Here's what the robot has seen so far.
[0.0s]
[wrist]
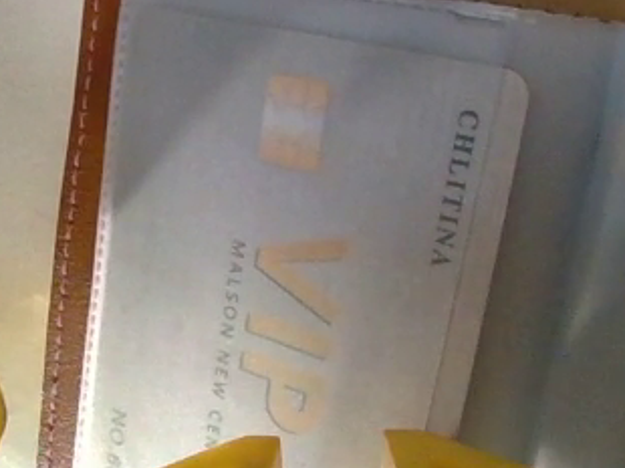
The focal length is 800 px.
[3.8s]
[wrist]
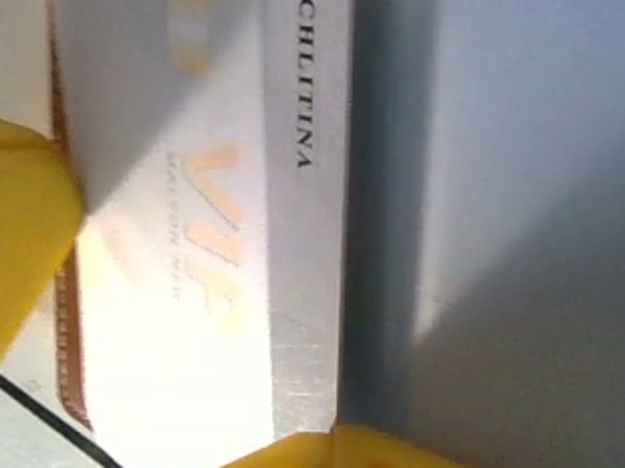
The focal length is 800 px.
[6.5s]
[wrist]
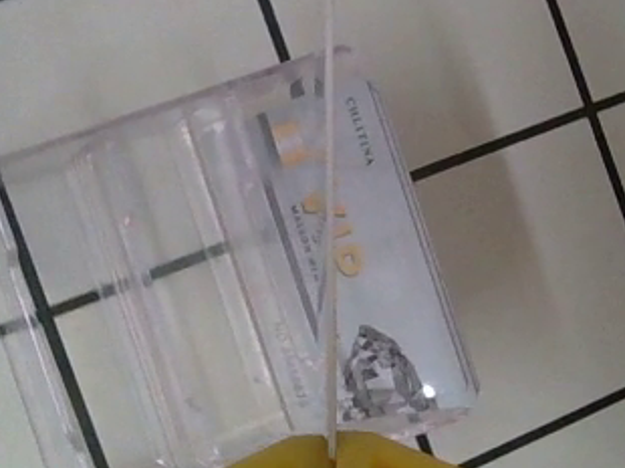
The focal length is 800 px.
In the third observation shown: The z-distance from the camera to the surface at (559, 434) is 11.2 in.
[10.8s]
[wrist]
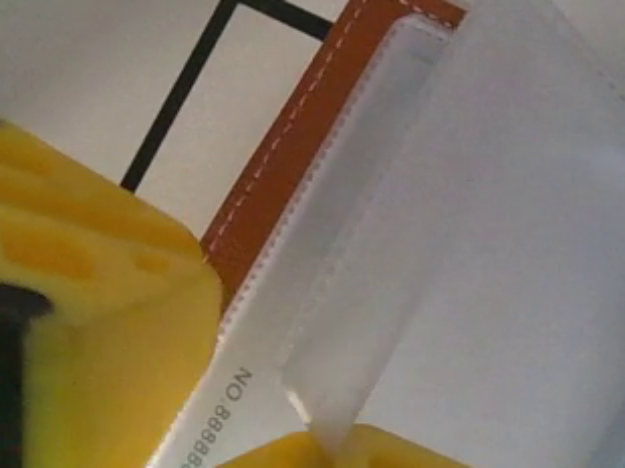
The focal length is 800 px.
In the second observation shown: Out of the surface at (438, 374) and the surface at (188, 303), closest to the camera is the surface at (438, 374).
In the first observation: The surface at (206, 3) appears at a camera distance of 4.1 in.
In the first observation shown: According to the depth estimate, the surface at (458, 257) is 3.7 in from the camera.
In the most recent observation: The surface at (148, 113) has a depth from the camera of 6.0 in.
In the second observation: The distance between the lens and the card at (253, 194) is 4.1 in.
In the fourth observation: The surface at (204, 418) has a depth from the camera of 5.5 in.
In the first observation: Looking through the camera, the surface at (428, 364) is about 3.8 in away.
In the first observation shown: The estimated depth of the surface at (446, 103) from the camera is 3.6 in.
